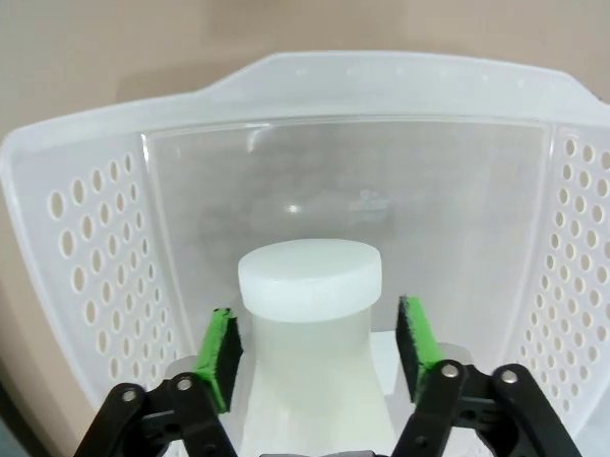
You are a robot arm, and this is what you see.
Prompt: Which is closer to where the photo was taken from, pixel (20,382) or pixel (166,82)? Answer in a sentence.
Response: Of pixel (20,382) and pixel (166,82), nearest the camera position is pixel (166,82).

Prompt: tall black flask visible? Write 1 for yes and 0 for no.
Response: 0

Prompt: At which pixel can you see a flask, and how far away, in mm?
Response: (310,280), 117 mm

